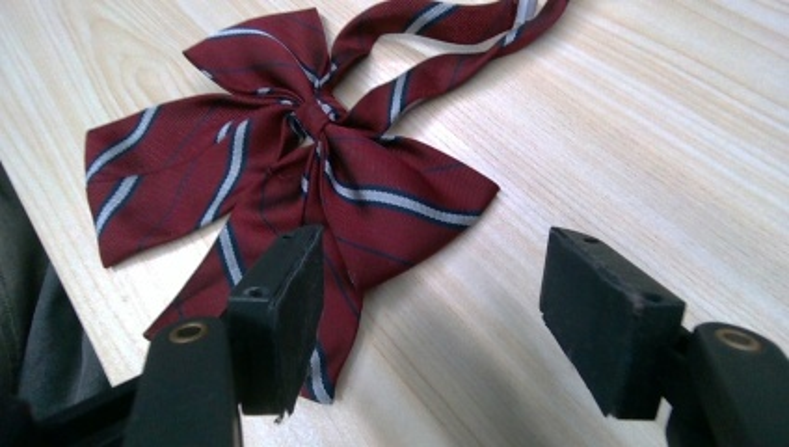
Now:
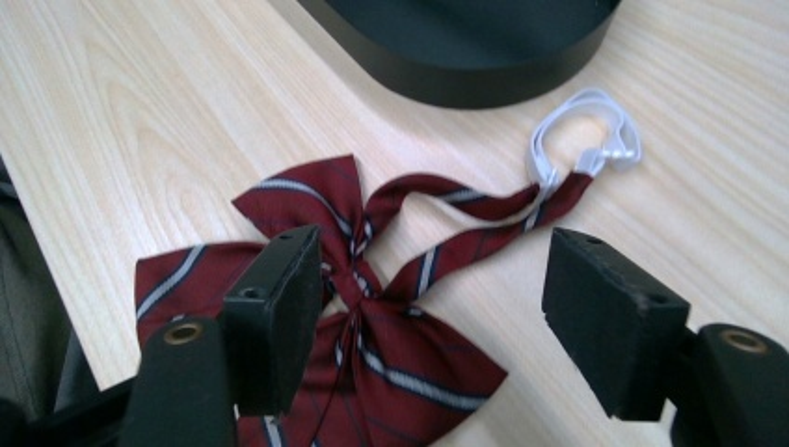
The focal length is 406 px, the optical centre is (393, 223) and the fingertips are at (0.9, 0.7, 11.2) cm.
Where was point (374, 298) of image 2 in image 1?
[341, 122]
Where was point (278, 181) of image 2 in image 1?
[233, 30]
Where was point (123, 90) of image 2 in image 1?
out of view
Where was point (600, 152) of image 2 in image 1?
out of view
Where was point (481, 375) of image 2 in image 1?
[468, 192]
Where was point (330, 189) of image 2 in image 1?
[292, 37]
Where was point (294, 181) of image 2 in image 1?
[252, 28]
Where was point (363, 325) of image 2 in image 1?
[330, 150]
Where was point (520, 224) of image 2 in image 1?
[498, 43]
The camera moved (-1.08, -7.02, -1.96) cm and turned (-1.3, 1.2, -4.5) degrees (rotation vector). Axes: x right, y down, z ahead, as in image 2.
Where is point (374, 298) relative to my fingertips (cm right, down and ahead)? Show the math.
In image 1: (341, 122)
Lens distortion: small
With the camera's turn undone = (341, 122) rotated by (1.3, -1.2, 4.5) degrees = (341, 108)
Parallax in y = 108 - 298 = -190 px
Pixels from centre = 108 - 223 = -115 px
Depth = (focal length × move down - pixels from centre × move ahead) / parallax = (406 × (-7.02) - (-115) × (-1.96)) / (-190) = (-2850.12 - 225.4) / (-190) = -3075.52 / (-190) = 16.2 cm
Right of the camera = (x - centre x) × depth / focal length = (374 - 393) × 16.2 / 406 = -0.8 cm
Down from the camera = (y - centre y) × depth / focal length = (298 - 223) × 16.2 / 406 = 3.0 cm
Offset = (right, down, depth) - fingertips = (-0.8, 3.0, 16.2) - (0.9, 0.7, 11.2) = (-1.7, 2.3, 5.0) cm
Between the fingers? no
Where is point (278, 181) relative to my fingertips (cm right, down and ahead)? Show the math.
In image 1: (233, 30)
Lens distortion: small
With the camera's turn undone = (233, 30) rotated by (1.3, -1.2, 4.5) degrees = (238, 4)
Parallax in y = 4 - 181 = -177 px
Pixels from centre = 4 - 223 = -219 px
Depth = (focal length × move down - pixels from centre × move ahead) / parallax = (406 × (-7.02) - (-219) × (-1.96)) / (-177) = (-2850.12 - 429.24) / (-177) = -3279.36 / (-177) = 18.5 cm
Right of the camera = (x - centre x) × depth / focal length = (278 - 393) × 18.5 / 406 = -5.2 cm
Down from the camera = (y - centre y) × depth / focal length = (181 - 223) × 18.5 / 406 = -1.9 cm
Offset = (right, down, depth) - fingertips = (-5.2, -1.9, 18.5) - (0.9, 0.7, 11.2) = (-6.1, -2.6, 7.3) cm
Between the fingers? no
